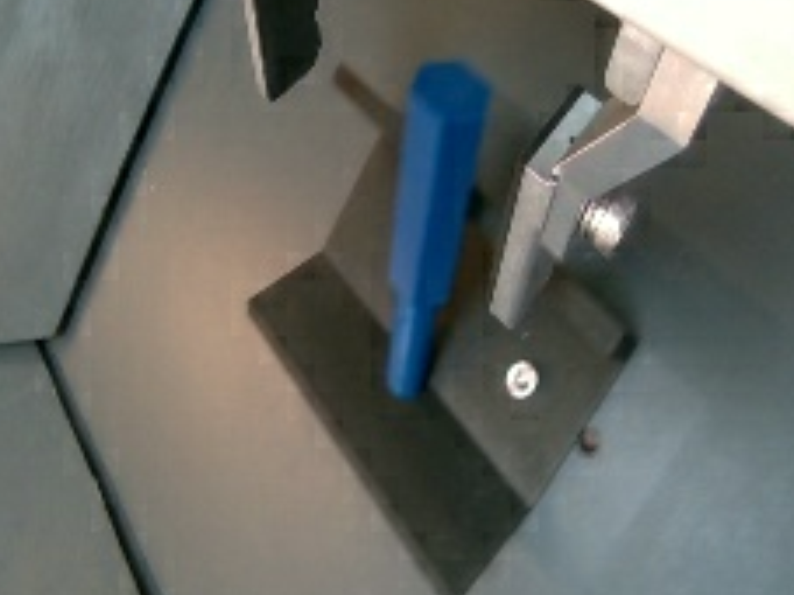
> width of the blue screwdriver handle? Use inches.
0.7 inches
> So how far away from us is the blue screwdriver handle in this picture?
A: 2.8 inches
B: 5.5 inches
B
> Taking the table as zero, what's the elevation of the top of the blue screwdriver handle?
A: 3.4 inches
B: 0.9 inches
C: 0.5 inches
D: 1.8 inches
A
